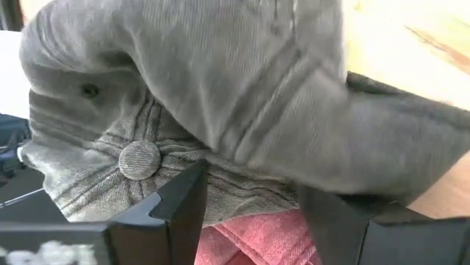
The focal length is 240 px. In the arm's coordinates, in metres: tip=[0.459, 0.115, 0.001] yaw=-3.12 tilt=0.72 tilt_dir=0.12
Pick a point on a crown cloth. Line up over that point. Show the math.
Crown cloth: at (242, 187)
Spot straight below the gripper: (257, 173)
Offset right in the picture: about 0.002 m
Offset up in the picture: about 0.001 m
Picture right, in the arm's axes = (cos(yaw), sin(yaw)) = (cos(-3.12), sin(-3.12)) = (-1.000, -0.022)
Picture up, in the arm's axes = (-sin(yaw), cos(yaw)) = (0.022, -1.000)
Move = offset right * picture right + offset up * picture up = 0.002 * (-1.000, -0.022) + 0.001 * (0.022, -1.000) = (-0.002, -0.001) m
Target = tip + move = (0.459, 0.115) + (-0.002, -0.001) = (0.457, 0.114) m
Distance to move = sqrt((-0.002)^2 + (-0.001)^2) = 0.002 m
Already lined up (within 0.02 m)? 0.002 < 0.02, so yes
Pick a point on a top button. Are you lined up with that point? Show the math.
Top button: at (139, 160)
Spot straight below the gripper: (257, 173)
Offset right in the picture: about -0.037 m
Offset up in the picture: about 0.009 m
Picture right, in the arm's axes = (cos(yaw), sin(yaw)) = (cos(-3.12), sin(-3.12)) = (-1.000, -0.022)
Picture up, in the arm's axes = (-sin(yaw), cos(yaw)) = (0.022, -1.000)
Move = offset right * picture right + offset up * picture up = -0.037 * (-1.000, -0.022) + 0.009 * (0.022, -1.000) = (0.037, -0.008) m
Target = tip + move = (0.459, 0.115) + (0.037, -0.008) = (0.496, 0.107) m
Distance to move = sqrt(0.037^2 + (-0.008)^2) = 0.038 m
Lined up (within 0.02 m)? 0.038 >= 0.02, so no
